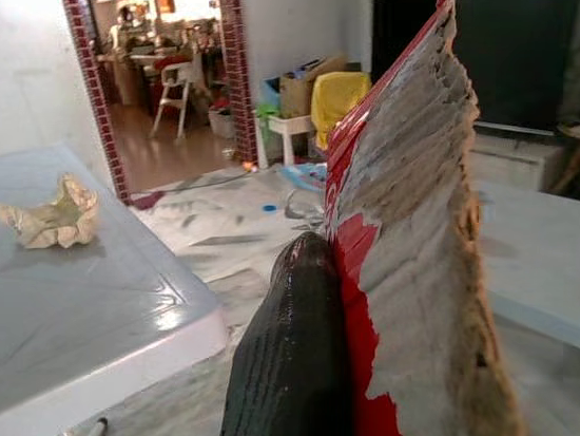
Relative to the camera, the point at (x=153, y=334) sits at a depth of 0.362 meters.
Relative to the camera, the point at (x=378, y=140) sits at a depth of 0.087 meters.
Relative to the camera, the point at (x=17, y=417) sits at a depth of 0.302 meters.
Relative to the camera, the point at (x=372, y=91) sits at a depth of 0.110 meters.
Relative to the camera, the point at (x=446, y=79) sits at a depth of 0.076 meters.
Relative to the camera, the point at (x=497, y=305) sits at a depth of 0.785 meters.
